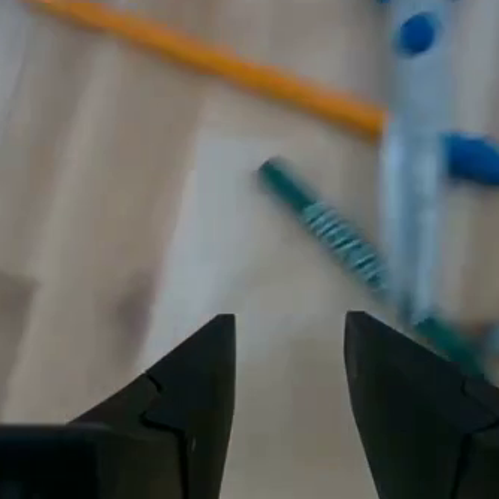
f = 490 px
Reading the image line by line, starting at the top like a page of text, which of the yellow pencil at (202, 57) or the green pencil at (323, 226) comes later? the green pencil
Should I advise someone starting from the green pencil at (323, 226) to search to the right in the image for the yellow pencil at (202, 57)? no
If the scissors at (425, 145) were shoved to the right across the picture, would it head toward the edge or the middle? the edge
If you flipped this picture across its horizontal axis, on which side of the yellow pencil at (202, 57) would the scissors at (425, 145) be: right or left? right
